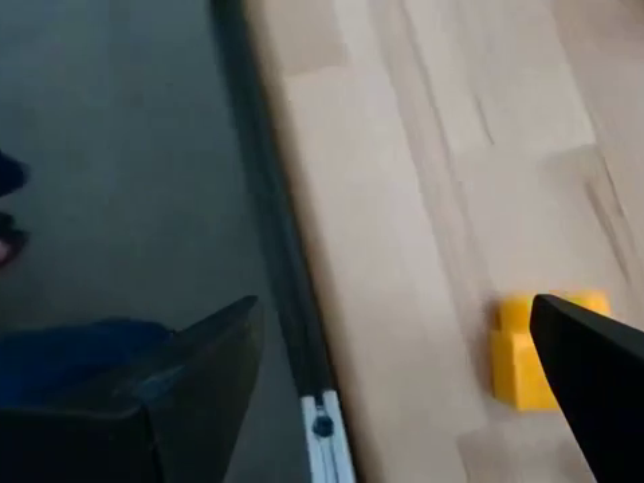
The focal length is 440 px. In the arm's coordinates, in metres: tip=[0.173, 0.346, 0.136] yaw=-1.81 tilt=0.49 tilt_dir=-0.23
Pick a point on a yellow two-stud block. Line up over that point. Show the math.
Yellow two-stud block: at (519, 381)
Spot straight below the gripper: (384, 306)
Gap right in the image ≈ 0.070 m
Gap up in the image ≈ -0.038 m
Image right, in the arm's axes = (cos(yaw), sin(yaw)) = (cos(-1.81), sin(-1.81)) = (-0.237, -0.972)
Image up, in the arm's axes = (-sin(yaw), cos(yaw)) = (0.972, -0.237)
Move = gap right · image right + gap up · image up = 0.070 · (-0.237, -0.972) + (-0.038) · (0.972, -0.237) = (-0.054, -0.059) m
New position = tip + move = (0.173, 0.346) + (-0.054, -0.059) = (0.119, 0.287) m
Length of the move = √((-0.054)² + (-0.059)²) = 0.080 m
Lined up to begin with (within 0.02 m)? 0.080 ≥ 0.02, so no
